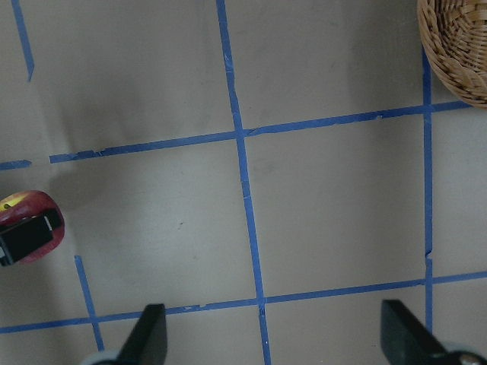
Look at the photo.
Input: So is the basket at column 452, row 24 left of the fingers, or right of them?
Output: Right
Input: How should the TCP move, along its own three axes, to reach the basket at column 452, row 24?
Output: Right by 22.2 cm, up by 21.3 cm and forward by 26.7 cm
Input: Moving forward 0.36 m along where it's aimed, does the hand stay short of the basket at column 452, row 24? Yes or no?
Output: No
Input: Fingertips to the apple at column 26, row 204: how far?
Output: 33.0 cm
